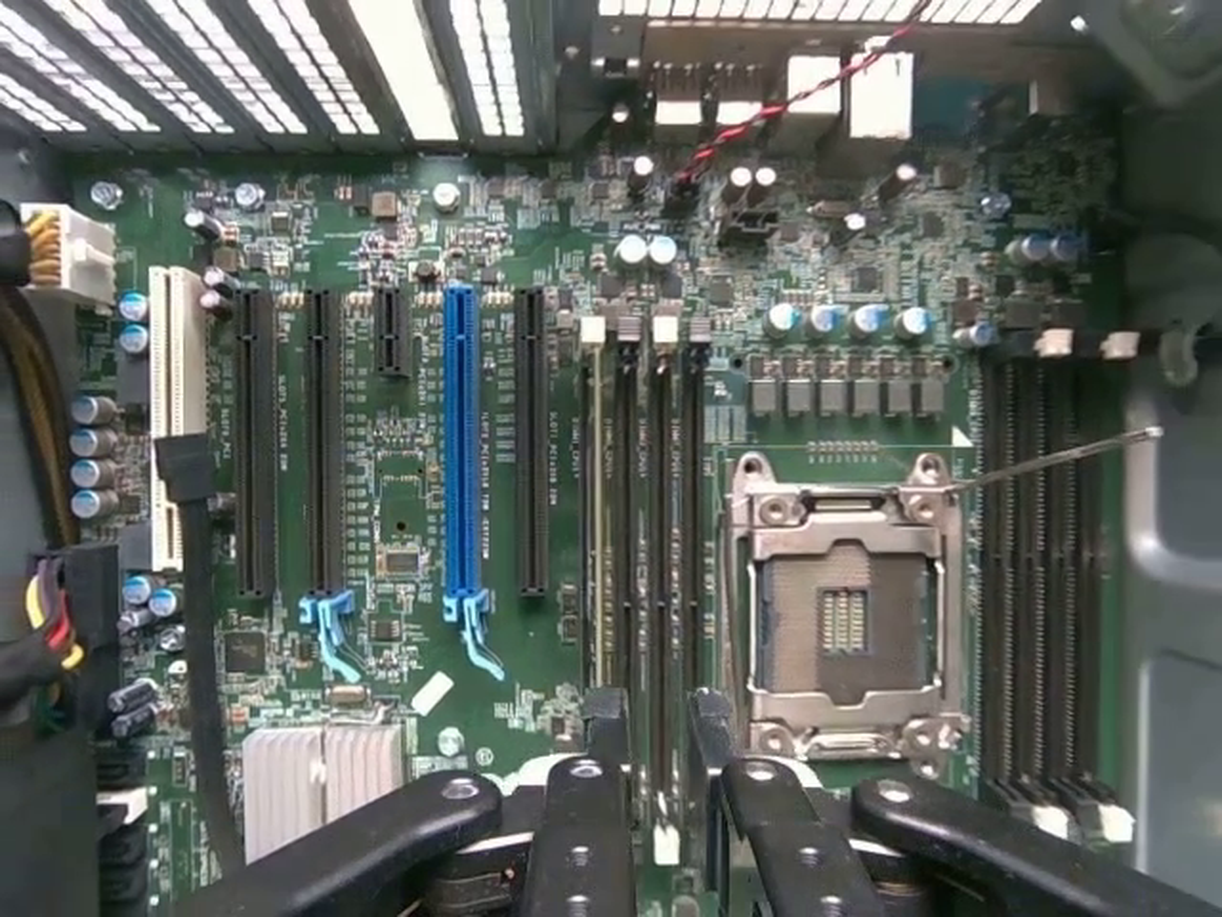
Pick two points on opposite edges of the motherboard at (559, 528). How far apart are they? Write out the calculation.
True size ≈ 30.7 cm
Edges: (121, 546), (1116, 507)
Apparent size = √((1116 - 121)² + (546 - 507)²) = 996 px
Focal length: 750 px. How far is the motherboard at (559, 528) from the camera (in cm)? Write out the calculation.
Depth = focal length × true size / apparent size = 750 × 30.7 / 996 = 23.1 cm
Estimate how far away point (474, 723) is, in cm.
22.9
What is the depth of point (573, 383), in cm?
22.9
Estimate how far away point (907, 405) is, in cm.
22.7
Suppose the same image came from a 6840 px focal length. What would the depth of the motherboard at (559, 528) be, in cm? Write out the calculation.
Depth = focal length × true size / apparent size = 6840 × 30.7 / 996 = 210.8 cm
